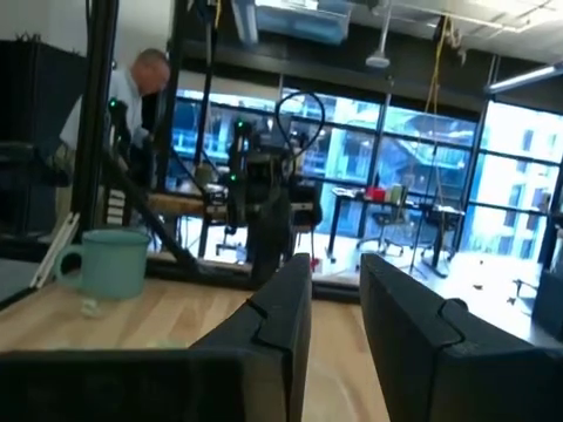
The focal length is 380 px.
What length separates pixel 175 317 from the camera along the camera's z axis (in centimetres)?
60.3

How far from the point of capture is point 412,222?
400.8 centimetres

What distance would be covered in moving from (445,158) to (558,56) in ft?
5.51

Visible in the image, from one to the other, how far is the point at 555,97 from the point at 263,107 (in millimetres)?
3468

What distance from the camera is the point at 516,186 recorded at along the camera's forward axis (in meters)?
4.38

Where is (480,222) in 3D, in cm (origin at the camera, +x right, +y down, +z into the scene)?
(236.9, 13.2, 439.9)

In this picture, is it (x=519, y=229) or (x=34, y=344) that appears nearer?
(x=34, y=344)

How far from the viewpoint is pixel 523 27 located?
3.79 metres

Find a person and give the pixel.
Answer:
(135, 94)

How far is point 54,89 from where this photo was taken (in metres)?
3.45

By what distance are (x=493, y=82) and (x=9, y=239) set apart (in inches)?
196.43

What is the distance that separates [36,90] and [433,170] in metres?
4.03

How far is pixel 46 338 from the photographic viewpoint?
0.49 m

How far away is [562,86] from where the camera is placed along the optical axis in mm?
4276

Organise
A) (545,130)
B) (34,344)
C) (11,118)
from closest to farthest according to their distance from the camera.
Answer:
(34,344) < (11,118) < (545,130)

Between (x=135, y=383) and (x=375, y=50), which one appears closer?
(x=135, y=383)

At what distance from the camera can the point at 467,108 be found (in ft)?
14.48

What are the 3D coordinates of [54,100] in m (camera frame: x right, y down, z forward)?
(-1.989, -0.976, 3.479)
